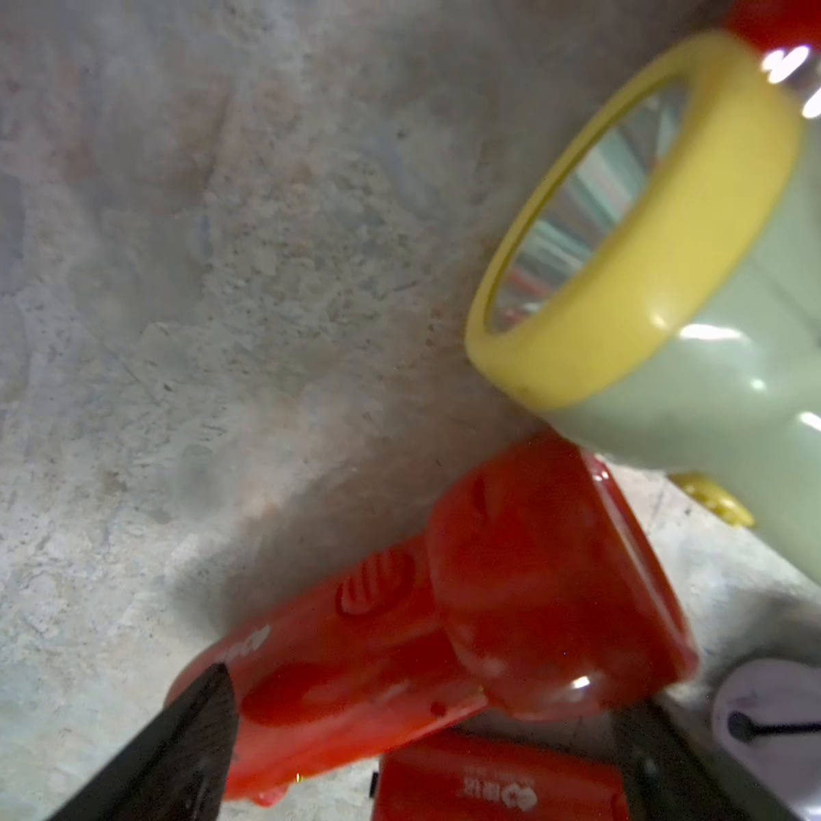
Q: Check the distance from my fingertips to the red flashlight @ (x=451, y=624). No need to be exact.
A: Roughly 0.02 metres.
